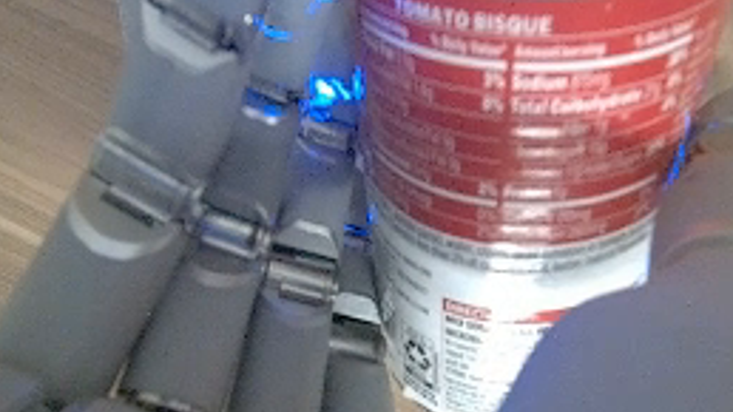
- pixel 615,160 distance from viewpoint: 106 mm
- the soup can near 549,100 distance from viewpoint: 101 mm
- pixel 38,186 distance from viewpoint: 294 mm
